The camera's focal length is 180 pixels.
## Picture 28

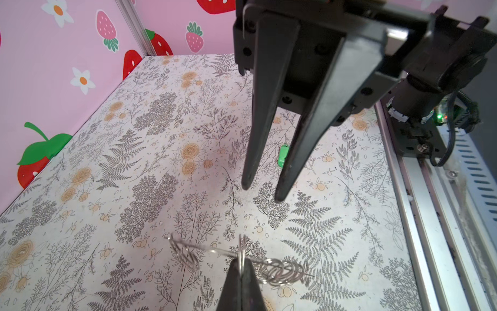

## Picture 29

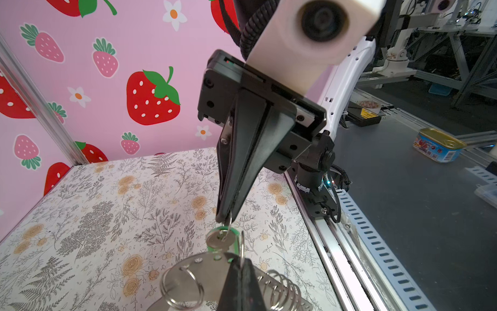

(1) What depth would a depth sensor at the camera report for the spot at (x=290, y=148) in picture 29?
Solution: The camera is separated from the spot at (x=290, y=148) in picture 29 by 17.0 cm.
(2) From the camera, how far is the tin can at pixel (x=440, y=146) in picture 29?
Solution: From the look of it, the tin can at pixel (x=440, y=146) in picture 29 is 51.5 cm from the camera.
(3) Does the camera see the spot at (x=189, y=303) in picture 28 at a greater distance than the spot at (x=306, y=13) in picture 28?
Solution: yes
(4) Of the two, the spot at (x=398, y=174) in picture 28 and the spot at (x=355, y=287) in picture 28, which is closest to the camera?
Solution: Of the spot at (x=398, y=174) in picture 28 and the spot at (x=355, y=287) in picture 28, the shallower in depth is the spot at (x=355, y=287) in picture 28.
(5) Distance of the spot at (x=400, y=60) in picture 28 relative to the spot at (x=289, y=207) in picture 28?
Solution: Measured point to point, the spot at (x=289, y=207) in picture 28 and the spot at (x=400, y=60) in picture 28 are 22.7 cm apart.
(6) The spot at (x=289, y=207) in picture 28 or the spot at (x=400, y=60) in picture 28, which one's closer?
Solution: The nearer to the camera, of the spot at (x=400, y=60) in picture 28 and the spot at (x=289, y=207) in picture 28, is the spot at (x=400, y=60) in picture 28.
